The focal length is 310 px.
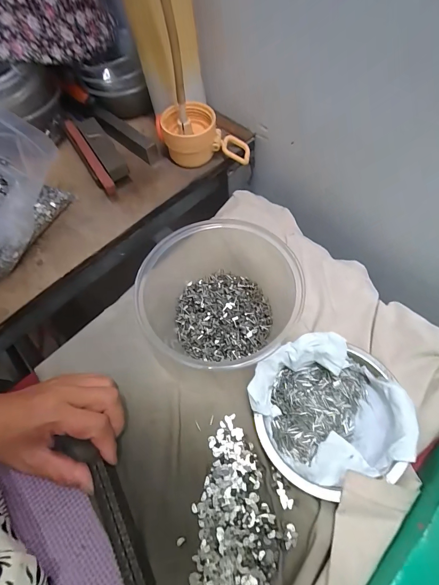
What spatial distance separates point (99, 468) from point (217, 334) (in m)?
0.152

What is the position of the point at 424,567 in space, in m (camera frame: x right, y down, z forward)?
(0.126, 0.169, 0.187)

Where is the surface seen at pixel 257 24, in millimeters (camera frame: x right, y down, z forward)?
(26, -183, 209)

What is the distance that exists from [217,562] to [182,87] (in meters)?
0.428

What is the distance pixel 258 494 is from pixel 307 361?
4.61 inches

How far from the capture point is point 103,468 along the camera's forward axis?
0.826ft

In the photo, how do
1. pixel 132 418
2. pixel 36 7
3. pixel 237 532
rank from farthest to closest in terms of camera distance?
pixel 36 7, pixel 132 418, pixel 237 532

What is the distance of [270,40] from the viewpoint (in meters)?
0.243

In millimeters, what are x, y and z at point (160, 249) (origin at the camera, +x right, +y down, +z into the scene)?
(-55, -40, 283)

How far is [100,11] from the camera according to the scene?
35.3 cm

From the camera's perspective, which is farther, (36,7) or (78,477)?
(36,7)

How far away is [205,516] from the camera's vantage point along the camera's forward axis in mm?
240

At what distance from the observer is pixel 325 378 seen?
11.26 inches

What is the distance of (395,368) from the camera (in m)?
0.288

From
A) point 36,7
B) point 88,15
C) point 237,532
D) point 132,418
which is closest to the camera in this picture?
point 237,532

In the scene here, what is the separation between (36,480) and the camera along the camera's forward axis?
264 millimetres

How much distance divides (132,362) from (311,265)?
0.223 metres

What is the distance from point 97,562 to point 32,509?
0.070 m

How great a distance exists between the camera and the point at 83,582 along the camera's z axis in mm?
231

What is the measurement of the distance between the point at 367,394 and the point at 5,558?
293 mm

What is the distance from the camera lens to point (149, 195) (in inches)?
14.90

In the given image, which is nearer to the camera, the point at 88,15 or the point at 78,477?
the point at 78,477

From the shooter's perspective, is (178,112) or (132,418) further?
(178,112)
